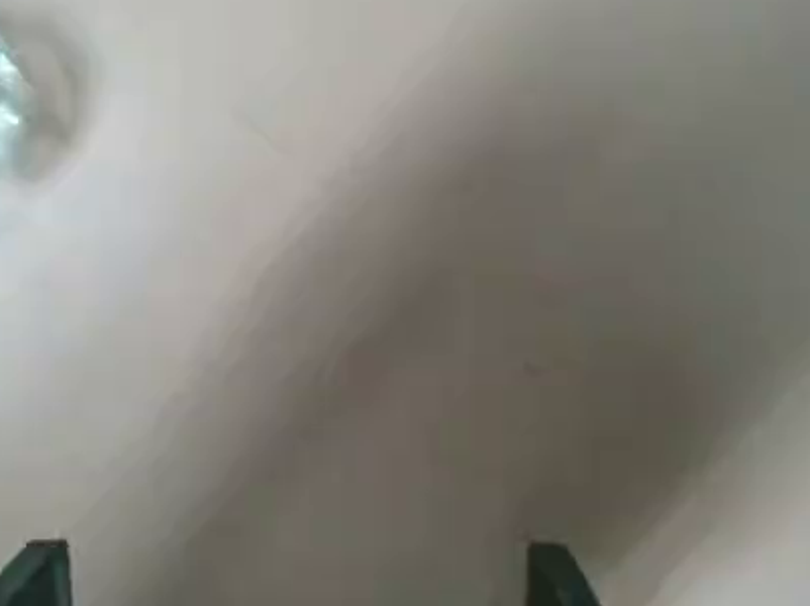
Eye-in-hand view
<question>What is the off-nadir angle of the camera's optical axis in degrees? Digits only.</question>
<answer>15</answer>
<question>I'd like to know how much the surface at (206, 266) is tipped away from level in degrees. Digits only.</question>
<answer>0</answer>
